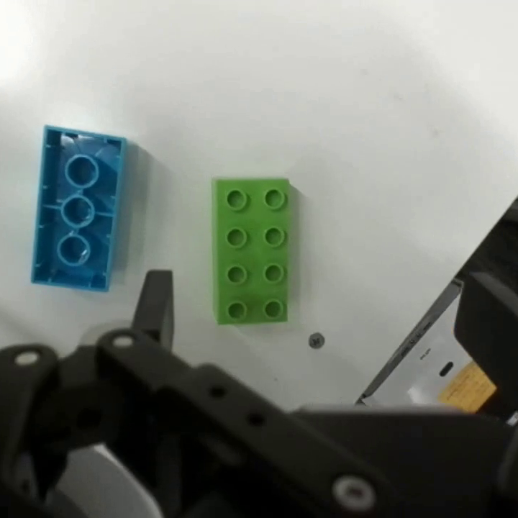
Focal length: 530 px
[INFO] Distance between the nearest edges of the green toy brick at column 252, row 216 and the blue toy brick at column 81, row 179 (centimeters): 3.9
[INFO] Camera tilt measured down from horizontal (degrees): 75
